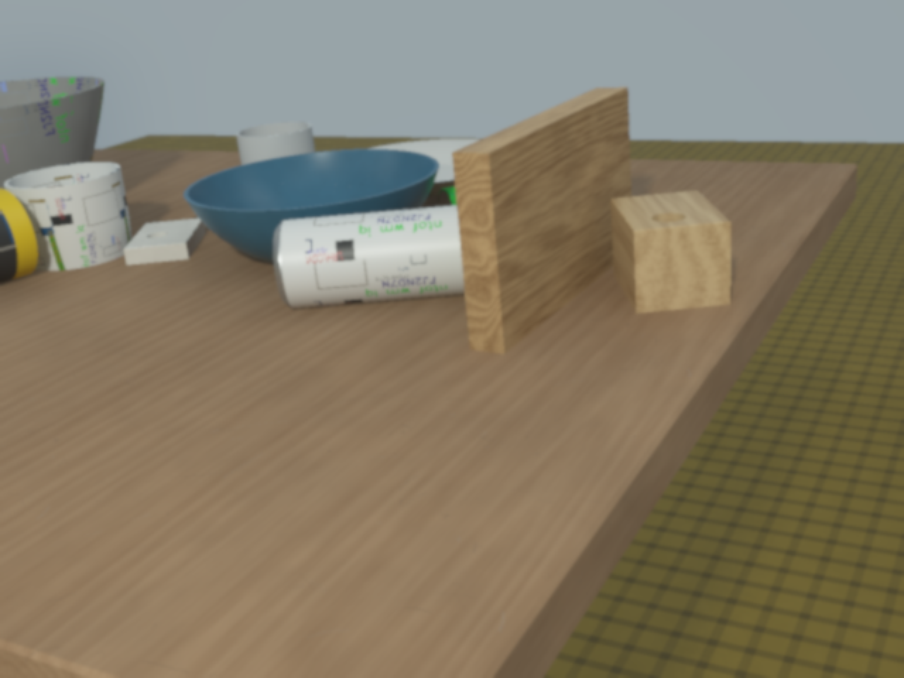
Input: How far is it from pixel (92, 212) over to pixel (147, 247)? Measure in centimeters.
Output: 4.7
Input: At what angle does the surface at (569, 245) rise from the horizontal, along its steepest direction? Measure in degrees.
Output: 90
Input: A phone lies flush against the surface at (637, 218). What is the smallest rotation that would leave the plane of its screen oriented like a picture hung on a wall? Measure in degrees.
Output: 90
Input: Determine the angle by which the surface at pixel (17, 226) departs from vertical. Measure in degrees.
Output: 19
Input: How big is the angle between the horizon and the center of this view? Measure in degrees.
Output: 21
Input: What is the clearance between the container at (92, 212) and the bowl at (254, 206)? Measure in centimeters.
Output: 6.3
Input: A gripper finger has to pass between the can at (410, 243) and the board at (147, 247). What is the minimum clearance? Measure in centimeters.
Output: 13.7
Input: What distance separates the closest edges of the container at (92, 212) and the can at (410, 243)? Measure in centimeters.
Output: 18.9
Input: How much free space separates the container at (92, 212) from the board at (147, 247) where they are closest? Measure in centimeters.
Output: 0.5
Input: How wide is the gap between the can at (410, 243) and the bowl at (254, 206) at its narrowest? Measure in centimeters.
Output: 1.4
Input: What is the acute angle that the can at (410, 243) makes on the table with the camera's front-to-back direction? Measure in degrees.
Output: 88
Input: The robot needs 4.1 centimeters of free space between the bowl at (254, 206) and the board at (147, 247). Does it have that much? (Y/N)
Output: N.
